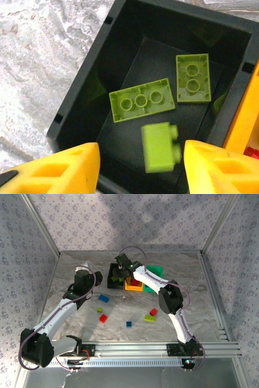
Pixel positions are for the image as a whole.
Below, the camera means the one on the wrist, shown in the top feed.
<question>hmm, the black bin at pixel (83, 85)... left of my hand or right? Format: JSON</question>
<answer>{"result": "left"}</answer>
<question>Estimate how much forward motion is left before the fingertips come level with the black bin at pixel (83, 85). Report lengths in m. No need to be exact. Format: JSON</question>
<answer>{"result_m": 0.06}</answer>
